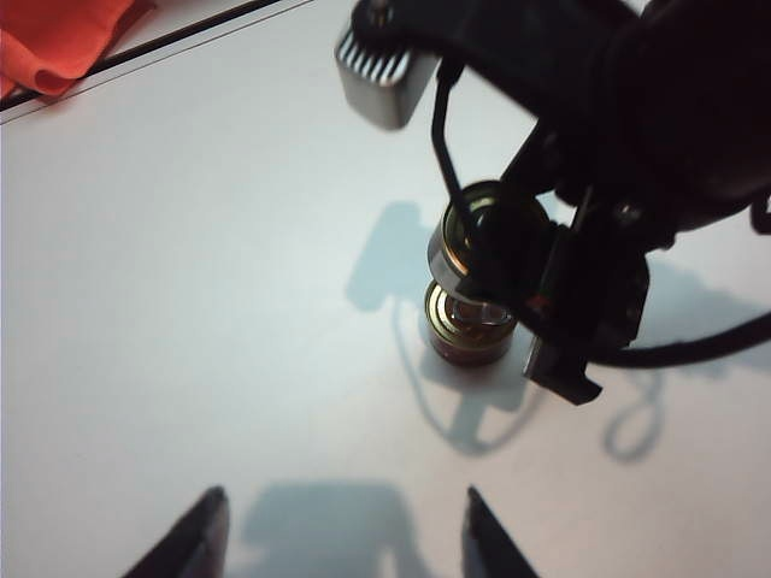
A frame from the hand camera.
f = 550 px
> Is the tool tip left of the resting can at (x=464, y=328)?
yes
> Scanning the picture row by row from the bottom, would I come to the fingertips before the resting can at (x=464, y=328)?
yes
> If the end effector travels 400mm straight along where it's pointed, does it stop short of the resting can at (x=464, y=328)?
no
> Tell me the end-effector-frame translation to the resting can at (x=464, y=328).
right: 45mm, then down: 85mm, then forward: 189mm
